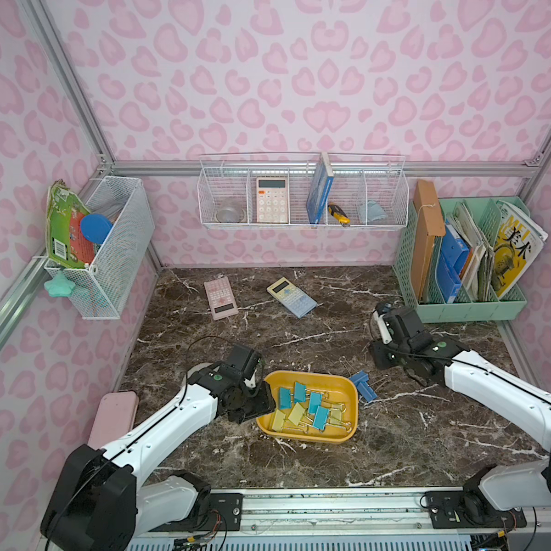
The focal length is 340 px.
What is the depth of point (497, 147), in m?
0.948
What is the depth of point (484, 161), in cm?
98.0
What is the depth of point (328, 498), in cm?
77.2
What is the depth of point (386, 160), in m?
0.969
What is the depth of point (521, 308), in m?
1.037
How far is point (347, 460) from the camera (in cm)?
81.9
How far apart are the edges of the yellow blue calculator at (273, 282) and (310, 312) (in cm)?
17.2
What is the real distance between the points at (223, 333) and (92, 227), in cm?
45.4
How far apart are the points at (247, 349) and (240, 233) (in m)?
0.589
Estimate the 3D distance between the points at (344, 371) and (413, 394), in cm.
19.1
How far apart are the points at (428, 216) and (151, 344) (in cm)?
86.6
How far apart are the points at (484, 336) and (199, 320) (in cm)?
87.9
